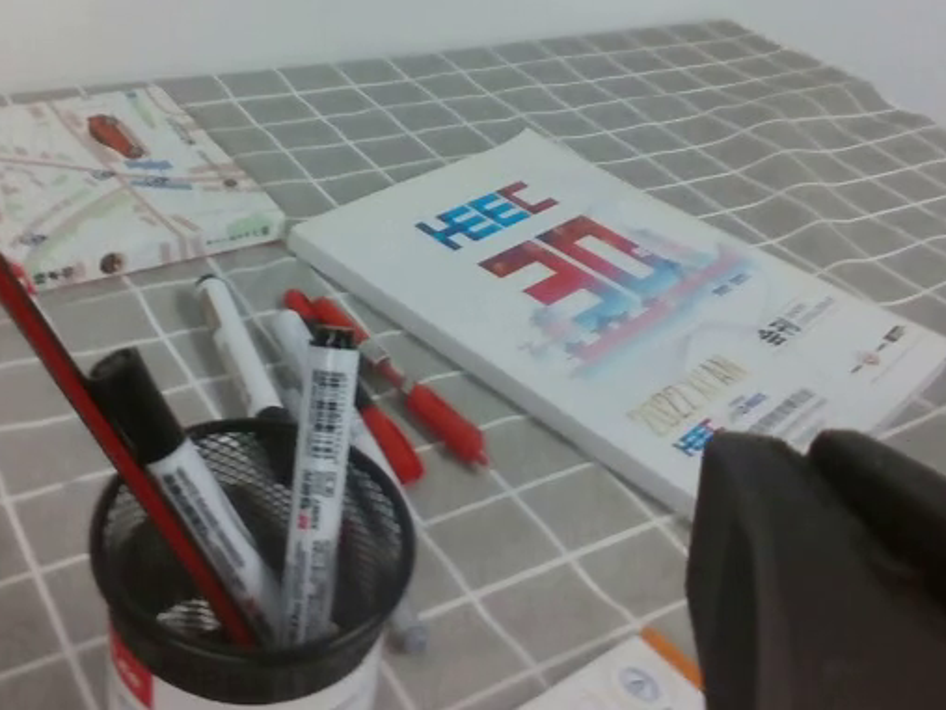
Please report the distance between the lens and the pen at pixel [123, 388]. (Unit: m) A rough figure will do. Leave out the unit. 0.31
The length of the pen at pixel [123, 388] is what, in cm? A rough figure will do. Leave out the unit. 10
